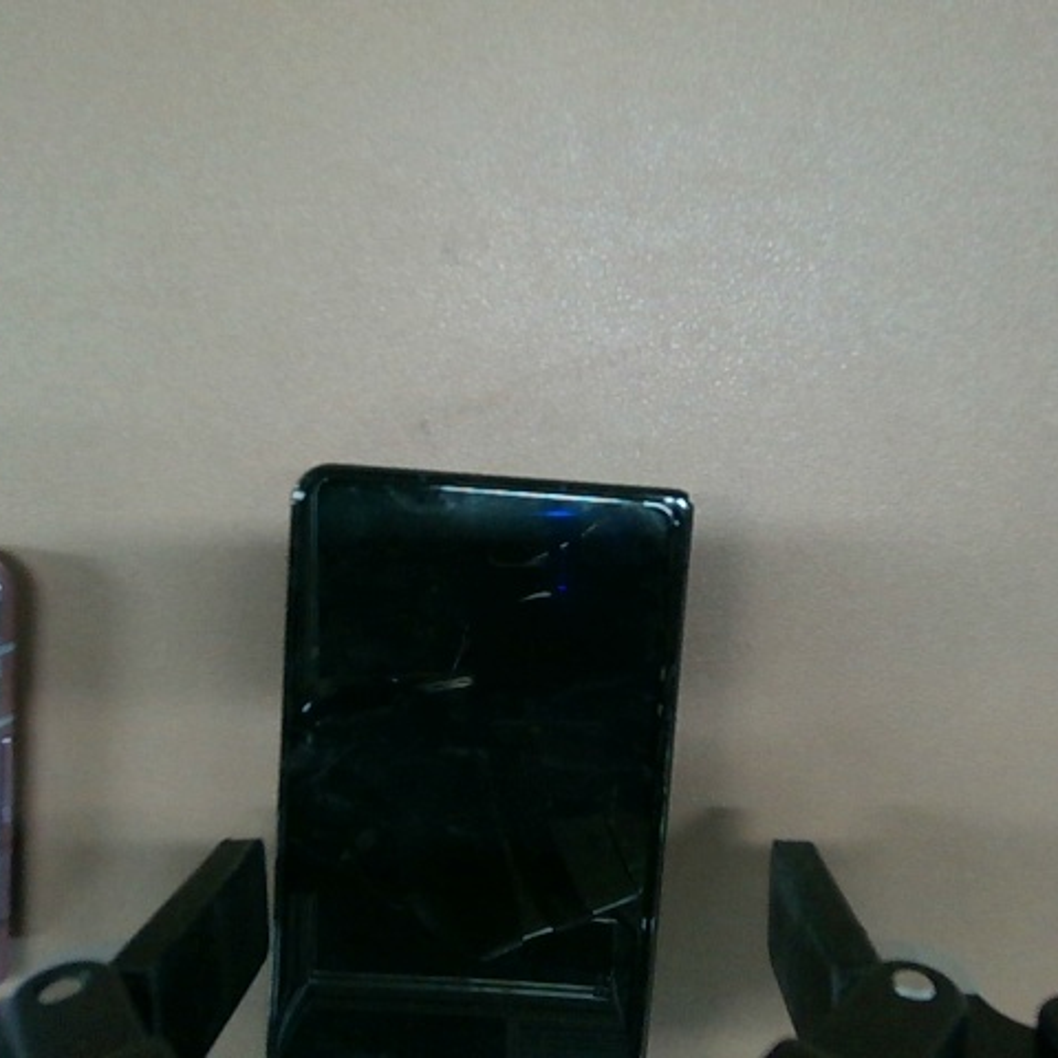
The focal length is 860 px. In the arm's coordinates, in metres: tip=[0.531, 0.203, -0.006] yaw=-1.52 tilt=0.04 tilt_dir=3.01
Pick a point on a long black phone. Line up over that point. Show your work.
Long black phone: at (481, 748)
Spot straight below the gripper: (519, 861)
Gap right in the picture ≈ -0.006 m
Gap up in the picture ≈ 0.028 m
Picture right, in the arm's axes = (cos(yaw), sin(yaw)) = (cos(-1.52), sin(-1.52)) = (0.051, -0.999)
Picture up, in the arm's axes = (-sin(yaw), cos(yaw)) = (0.999, 0.051)
Move = gap right × picture right + gap up × picture up = -0.006 × (0.051, -0.999) + 0.028 × (0.999, 0.051) = (0.028, 0.007) m
Goal = tip + move = (0.531, 0.203) + (0.028, 0.007) = (0.559, 0.210) m
Distance to move = √(0.028² + 0.007²) = 0.029 m
Lined up already (within 0.02 m)? 0.029 ≥ 0.02, so no
